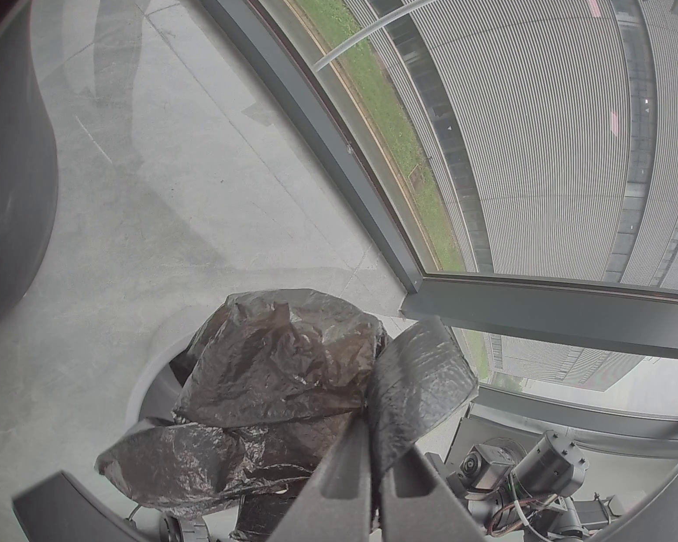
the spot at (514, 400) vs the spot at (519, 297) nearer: the spot at (519, 297)
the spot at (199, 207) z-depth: 35.8 centimetres
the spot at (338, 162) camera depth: 50.3 centimetres
